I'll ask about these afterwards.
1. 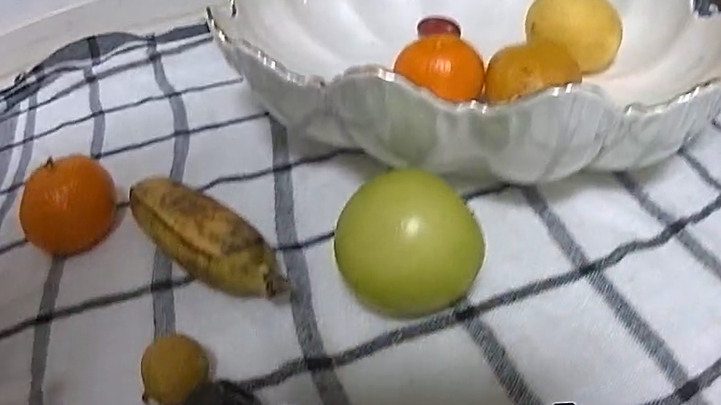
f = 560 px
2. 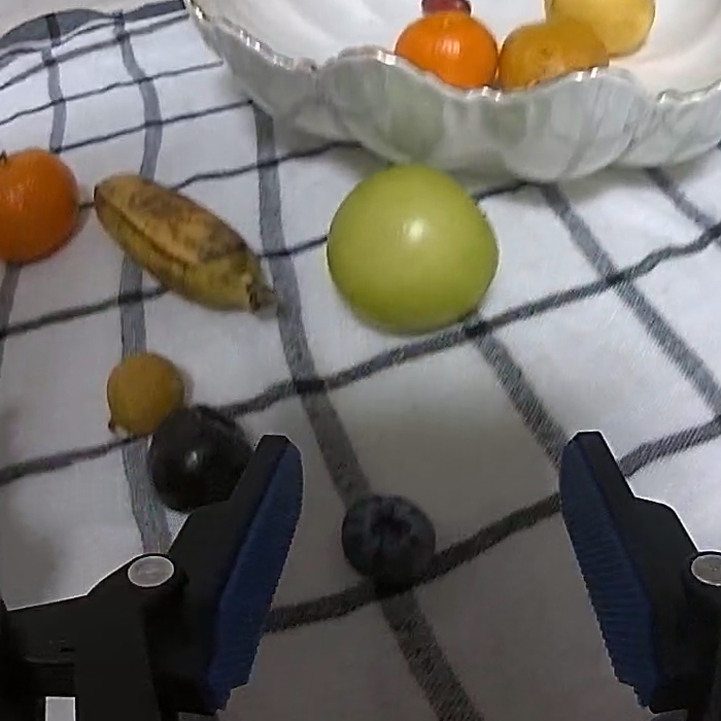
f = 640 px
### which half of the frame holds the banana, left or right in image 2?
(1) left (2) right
(1)

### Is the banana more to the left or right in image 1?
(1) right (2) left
(2)

